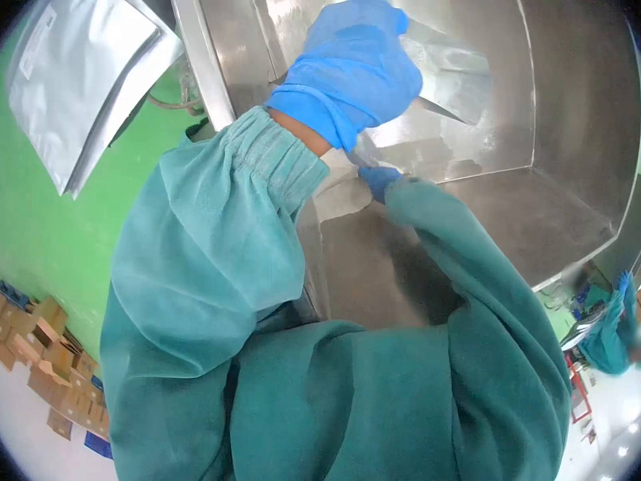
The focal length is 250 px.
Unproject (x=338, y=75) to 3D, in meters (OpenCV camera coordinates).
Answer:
(0.008, -0.078, 0.097)

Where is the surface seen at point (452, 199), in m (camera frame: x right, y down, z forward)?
(0.193, -0.061, 0.322)

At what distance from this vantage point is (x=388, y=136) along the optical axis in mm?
548

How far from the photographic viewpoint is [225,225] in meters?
0.110

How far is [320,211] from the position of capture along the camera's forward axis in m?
0.590

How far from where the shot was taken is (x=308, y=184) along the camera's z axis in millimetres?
121

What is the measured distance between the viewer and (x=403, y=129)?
542 millimetres

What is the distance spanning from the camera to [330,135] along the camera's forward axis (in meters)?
0.108

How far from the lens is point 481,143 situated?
0.543 meters

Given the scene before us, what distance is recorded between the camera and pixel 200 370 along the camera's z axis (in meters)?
0.159

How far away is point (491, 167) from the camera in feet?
1.930

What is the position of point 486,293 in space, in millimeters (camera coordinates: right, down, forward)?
(179, 56, 218)
